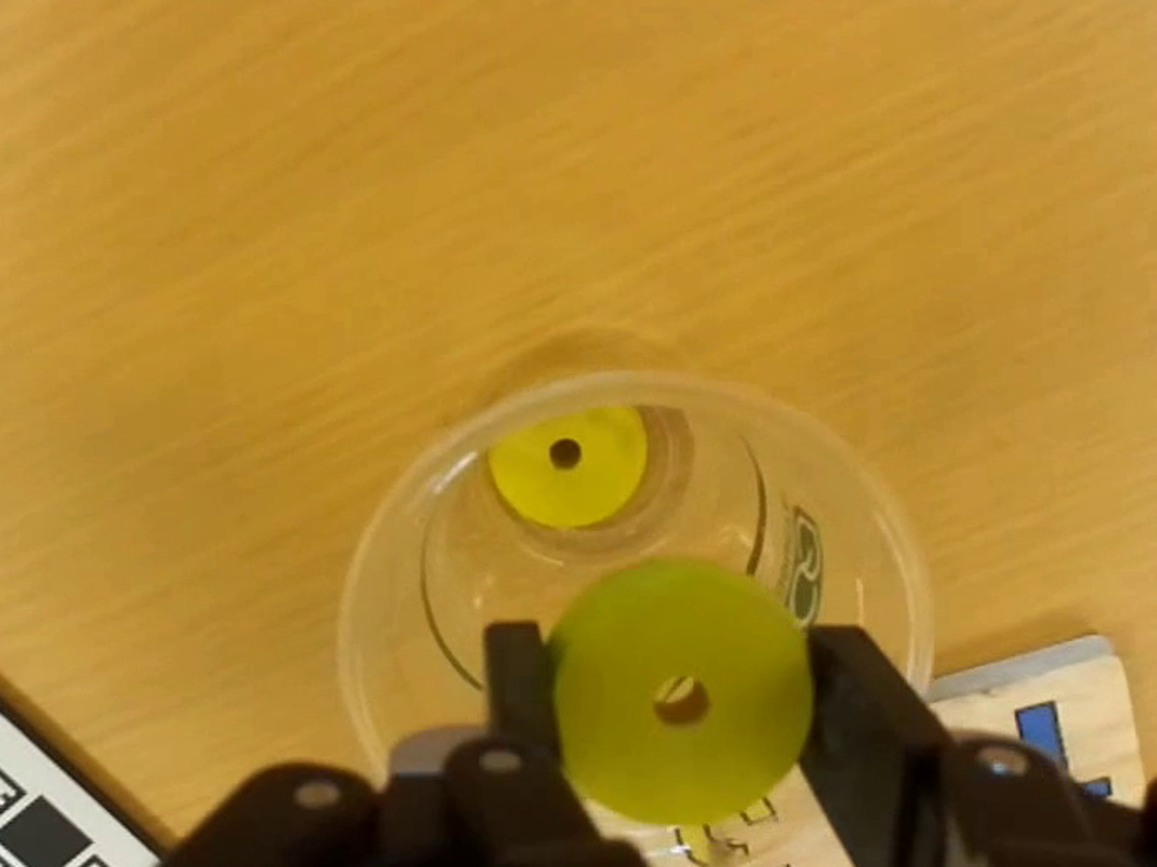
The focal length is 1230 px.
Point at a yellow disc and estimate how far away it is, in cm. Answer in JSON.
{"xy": [566, 464], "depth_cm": 28.6}
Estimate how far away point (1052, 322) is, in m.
0.280
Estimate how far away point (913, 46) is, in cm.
26.0
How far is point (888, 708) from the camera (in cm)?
14.1
